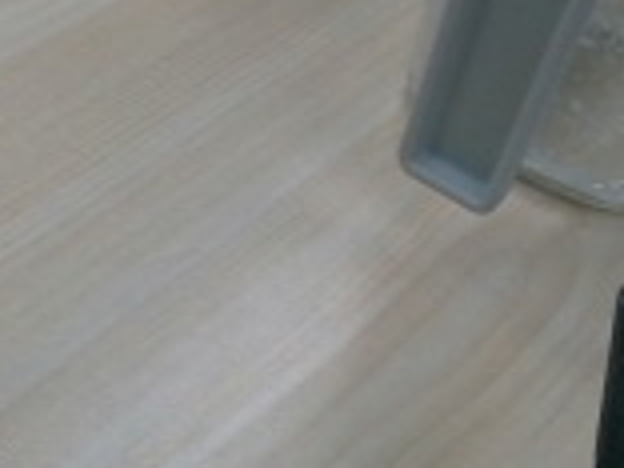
**Question:** What distance is there between point column 334, row 338 and point column 54, row 238 (cm)?
**Answer:** 6.3

**Question:** Is it the case that point column 54, row 238 lies farther from the camera than point column 382, row 142? Write 1 for yes and 0 for no.
**Answer:** 0

**Question:** Please tell me the depth of point column 386, row 394 as seen from the camera. Answer in cm.
**Answer:** 16.8

**Question:** Please tell me whether point column 334, row 338 or point column 2, row 50 is farther from the camera.
**Answer:** point column 2, row 50

**Question:** please estimate depth for point column 90, row 6
Answer in cm.
**Answer:** 23.7

**Question:** Find the depth of point column 614, row 226. Answer in cm.
**Answer:** 20.6

**Question:** From point column 90, row 6, how far is point column 382, row 142 (cm)?
**Answer:** 9.0

**Question:** If you measured straight from point column 614, row 226 to point column 2, row 50 with a ruler, what would you get (cm)?
**Answer:** 15.6

